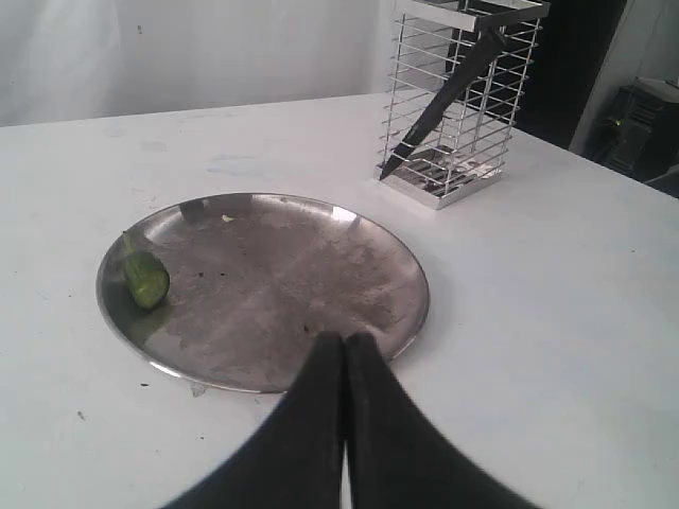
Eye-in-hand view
From the camera's point of view, is point column 555, row 280 more than 200 mm away? Write 1 for yes and 0 for no.
1

Which would the camera see as farther away: point column 24, row 463 or point column 280, row 225?
Point column 280, row 225.

What is the distance between the camera and point column 192, row 357?
362 mm.

Find the distance between point column 123, row 88 and the camera.
810 mm.

